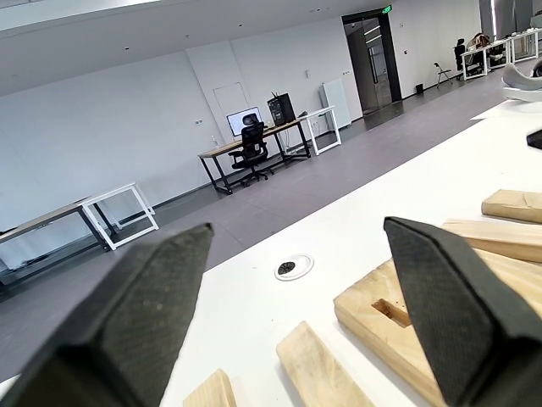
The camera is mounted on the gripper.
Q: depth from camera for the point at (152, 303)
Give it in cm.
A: About 6.3 cm.
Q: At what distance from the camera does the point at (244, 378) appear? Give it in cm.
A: About 24.5 cm.
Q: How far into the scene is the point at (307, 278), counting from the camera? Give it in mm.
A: About 358 mm.
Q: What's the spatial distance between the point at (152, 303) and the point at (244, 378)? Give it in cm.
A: About 22.6 cm.
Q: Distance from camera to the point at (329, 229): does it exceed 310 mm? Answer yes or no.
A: Yes.
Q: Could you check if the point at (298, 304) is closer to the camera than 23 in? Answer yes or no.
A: Yes.
